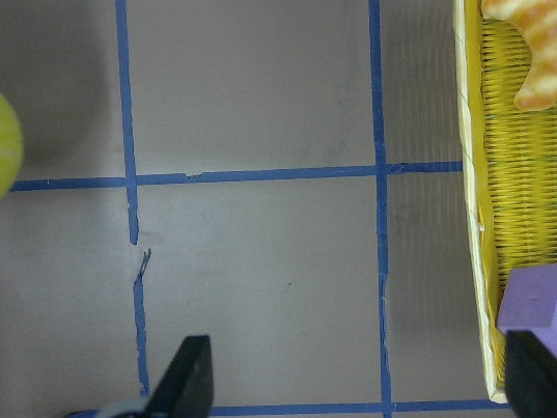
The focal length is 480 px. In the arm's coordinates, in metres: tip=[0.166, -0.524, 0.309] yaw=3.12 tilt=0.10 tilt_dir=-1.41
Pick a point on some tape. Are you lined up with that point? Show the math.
Tape: pixel (63, 184)
Spot straight below the gripper: (341, 229)
Error right in the picture ≈ -0.273 m
Error up in the picture ≈ 0.049 m
Picture right, in the arm's axes = (cos(yaw), sin(yaw)) = (cos(3.12), sin(3.12)) = (-1.000, 0.022)
Picture up, in the arm's axes = (-sin(yaw), cos(yaw)) = (-0.022, -1.000)
Move = error right · picture right + error up · picture up = -0.273 · (-1.000, 0.022) + 0.049 · (-0.022, -1.000) = (0.272, -0.055) m
Goal = tip + move = (0.166, -0.524) + (0.272, -0.055) = (0.438, -0.579) m
Distance to move = √(0.272² + (-0.055)²) = 0.278 m
Lined up (within 0.02 m)? 0.278 ≥ 0.02, so no
